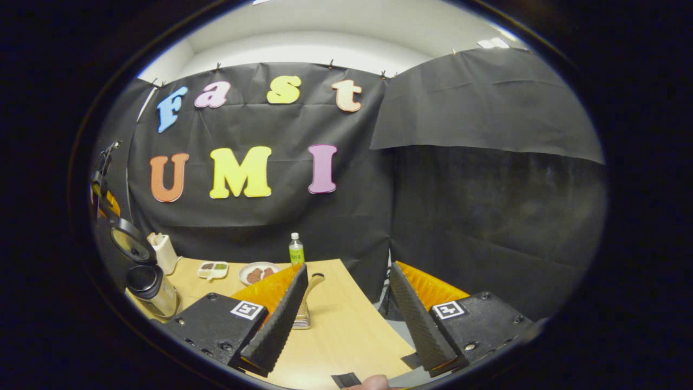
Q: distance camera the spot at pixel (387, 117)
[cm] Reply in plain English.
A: It's about 88.5 cm away.
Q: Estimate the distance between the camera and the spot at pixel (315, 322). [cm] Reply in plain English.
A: Approximately 39.8 cm.
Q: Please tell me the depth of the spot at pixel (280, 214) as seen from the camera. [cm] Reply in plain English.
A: Looks like 89.1 cm.
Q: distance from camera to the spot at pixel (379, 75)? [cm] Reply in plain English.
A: Somewhere near 108.6 cm.
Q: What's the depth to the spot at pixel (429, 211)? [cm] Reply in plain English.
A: 84.0 cm.
